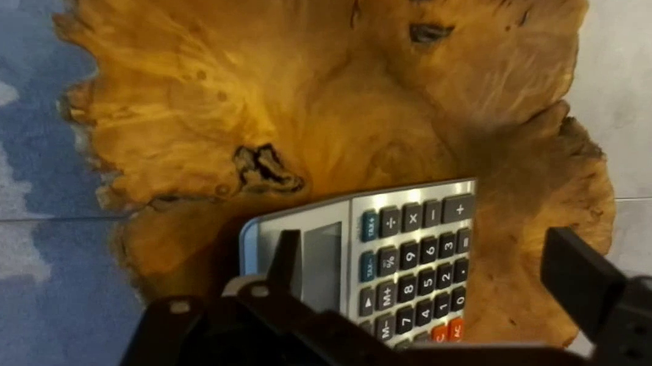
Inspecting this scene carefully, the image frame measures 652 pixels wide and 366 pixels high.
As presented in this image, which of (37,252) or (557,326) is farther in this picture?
(557,326)

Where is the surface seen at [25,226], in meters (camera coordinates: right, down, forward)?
(-0.109, 0.016, 0.165)

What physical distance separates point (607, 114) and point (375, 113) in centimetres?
21.6

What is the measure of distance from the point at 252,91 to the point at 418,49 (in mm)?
79

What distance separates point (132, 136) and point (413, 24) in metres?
0.119

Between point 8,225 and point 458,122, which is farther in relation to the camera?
point 458,122

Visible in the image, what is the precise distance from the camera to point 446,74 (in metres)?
0.211

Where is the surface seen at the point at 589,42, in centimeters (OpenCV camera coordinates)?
(17.4, -9.3, 29.3)

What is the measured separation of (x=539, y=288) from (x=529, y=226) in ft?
0.126

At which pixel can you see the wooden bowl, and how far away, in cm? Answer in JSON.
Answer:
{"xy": [200, 95], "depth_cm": 14.6}

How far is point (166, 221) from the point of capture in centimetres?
14.2

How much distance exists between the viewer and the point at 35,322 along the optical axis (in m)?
0.175

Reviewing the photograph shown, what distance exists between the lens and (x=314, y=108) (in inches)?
7.33

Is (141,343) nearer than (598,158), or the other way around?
(141,343)

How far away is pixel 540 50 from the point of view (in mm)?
212

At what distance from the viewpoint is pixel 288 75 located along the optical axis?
0.172 meters

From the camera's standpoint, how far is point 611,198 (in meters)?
0.255

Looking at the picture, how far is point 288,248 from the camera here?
140 mm

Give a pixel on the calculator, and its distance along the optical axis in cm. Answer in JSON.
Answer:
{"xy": [419, 265], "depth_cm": 21.9}
